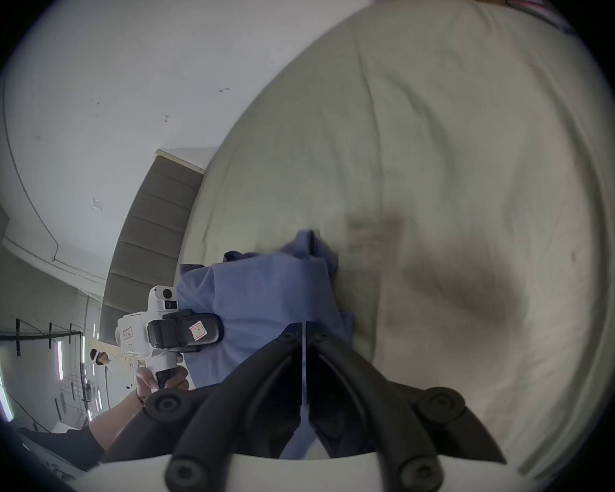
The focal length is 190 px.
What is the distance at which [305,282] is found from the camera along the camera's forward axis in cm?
13.1

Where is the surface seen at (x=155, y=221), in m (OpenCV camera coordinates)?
(-0.809, -0.131, 0.825)

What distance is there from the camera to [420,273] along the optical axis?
109mm

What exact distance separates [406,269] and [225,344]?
18.7cm

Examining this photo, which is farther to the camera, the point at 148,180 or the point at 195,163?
the point at 195,163

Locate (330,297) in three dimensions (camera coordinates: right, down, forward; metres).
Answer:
(0.016, 0.036, 0.133)

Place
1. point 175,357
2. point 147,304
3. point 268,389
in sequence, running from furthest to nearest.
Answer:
point 147,304
point 175,357
point 268,389

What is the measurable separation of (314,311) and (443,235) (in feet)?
0.32

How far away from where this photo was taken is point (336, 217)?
172mm

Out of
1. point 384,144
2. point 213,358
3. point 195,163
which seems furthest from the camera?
point 195,163

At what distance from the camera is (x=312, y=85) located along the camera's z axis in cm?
31.2

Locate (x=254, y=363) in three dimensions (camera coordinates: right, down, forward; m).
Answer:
(-0.021, 0.048, 0.068)

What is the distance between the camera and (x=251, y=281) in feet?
0.53

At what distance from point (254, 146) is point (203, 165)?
960mm

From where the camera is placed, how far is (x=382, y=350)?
112 millimetres

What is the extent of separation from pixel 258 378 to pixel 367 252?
11.2 cm

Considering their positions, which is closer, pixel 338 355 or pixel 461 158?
pixel 338 355

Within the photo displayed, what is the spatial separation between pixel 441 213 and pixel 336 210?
9.2cm

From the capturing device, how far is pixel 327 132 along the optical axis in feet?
0.72

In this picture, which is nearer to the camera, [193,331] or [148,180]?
[193,331]

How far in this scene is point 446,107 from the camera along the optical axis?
11.1cm

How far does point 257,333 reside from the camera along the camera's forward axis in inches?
6.15

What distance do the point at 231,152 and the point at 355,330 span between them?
69.4 cm
